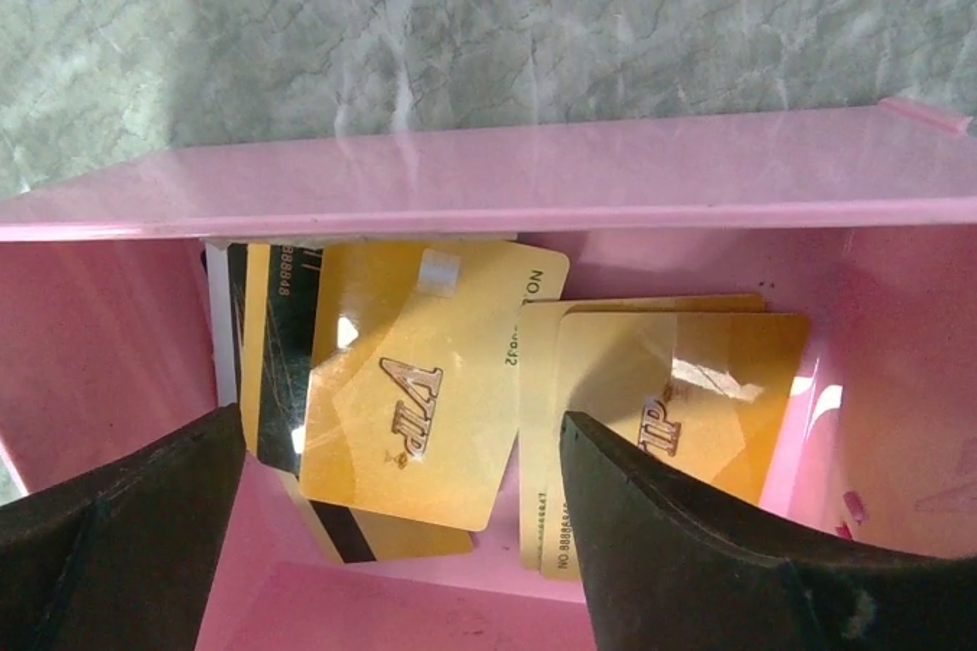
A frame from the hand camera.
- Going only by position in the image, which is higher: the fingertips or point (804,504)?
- the fingertips
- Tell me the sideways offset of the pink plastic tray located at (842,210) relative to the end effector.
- 5.0 centimetres right
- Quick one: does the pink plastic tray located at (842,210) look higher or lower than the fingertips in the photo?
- higher
